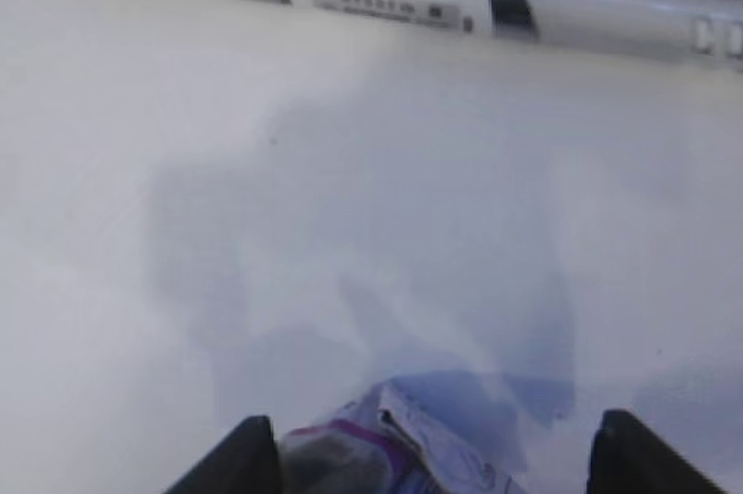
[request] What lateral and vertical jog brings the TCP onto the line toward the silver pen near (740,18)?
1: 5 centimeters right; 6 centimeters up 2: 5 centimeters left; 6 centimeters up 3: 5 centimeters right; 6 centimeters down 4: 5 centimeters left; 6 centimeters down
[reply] 1
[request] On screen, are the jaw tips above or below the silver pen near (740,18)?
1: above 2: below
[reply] 2
